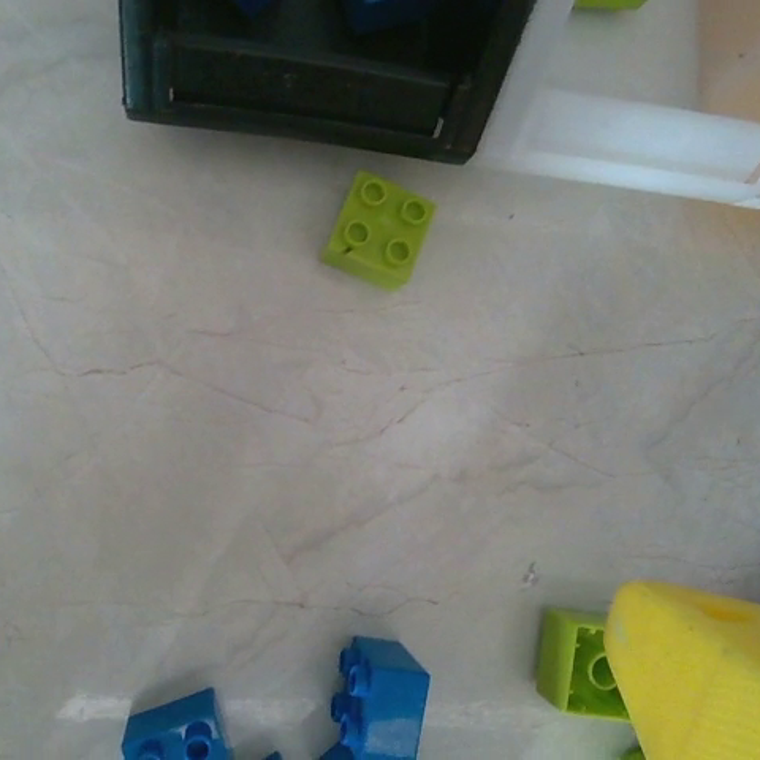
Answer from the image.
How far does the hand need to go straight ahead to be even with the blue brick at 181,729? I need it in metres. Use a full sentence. Moving straight along its axis, the tool tip reaches the level of the blue brick at 181,729 after 0.063 metres.
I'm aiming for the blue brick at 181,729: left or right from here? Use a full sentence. To bring the tool in line with the blue brick at 181,729, nudge it left.
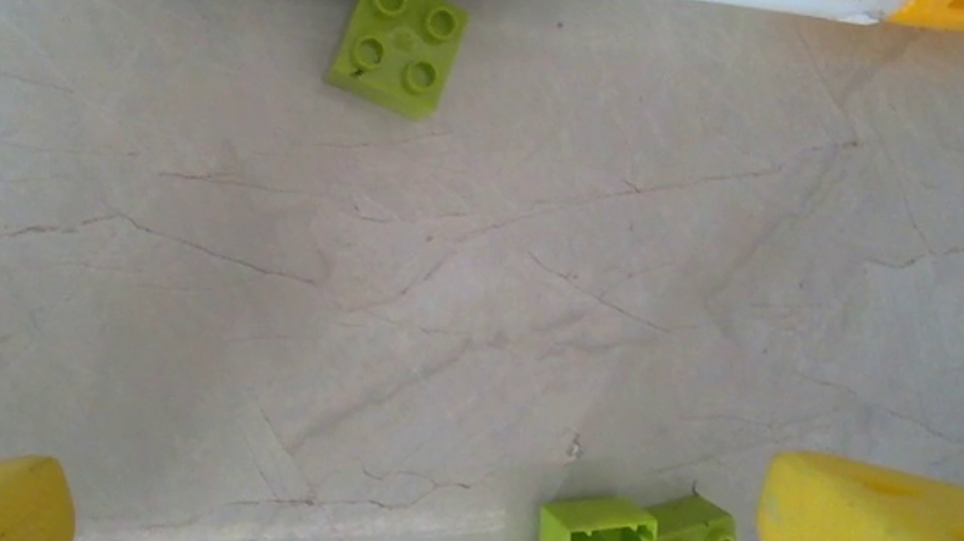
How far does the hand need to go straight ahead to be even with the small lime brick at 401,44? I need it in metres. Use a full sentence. Moving straight along its axis, the tool tip reaches the level of the small lime brick at 401,44 after 0.130 metres.
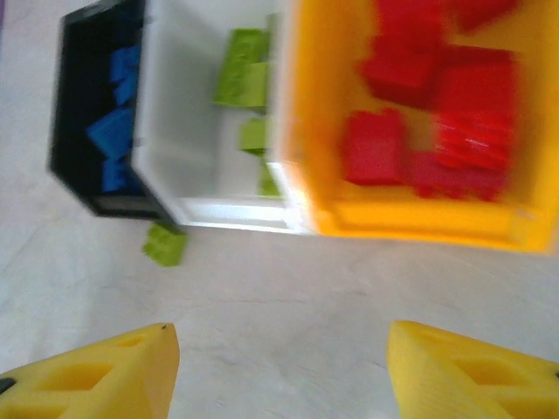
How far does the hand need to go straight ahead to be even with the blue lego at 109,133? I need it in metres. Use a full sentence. Moving straight along its axis, the tool tip reaches the level of the blue lego at 109,133 after 0.243 metres.
